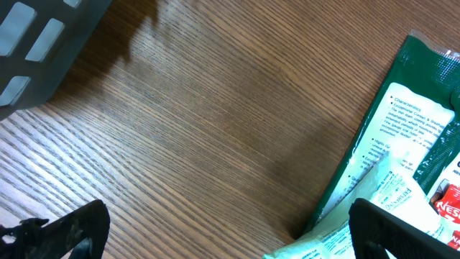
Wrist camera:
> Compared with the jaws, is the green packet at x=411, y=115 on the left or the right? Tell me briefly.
My answer: right.
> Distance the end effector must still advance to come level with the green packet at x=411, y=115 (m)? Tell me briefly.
0.092 metres along the approach axis.
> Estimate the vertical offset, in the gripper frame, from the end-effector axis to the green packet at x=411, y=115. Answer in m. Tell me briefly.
Go 0.005 metres up.
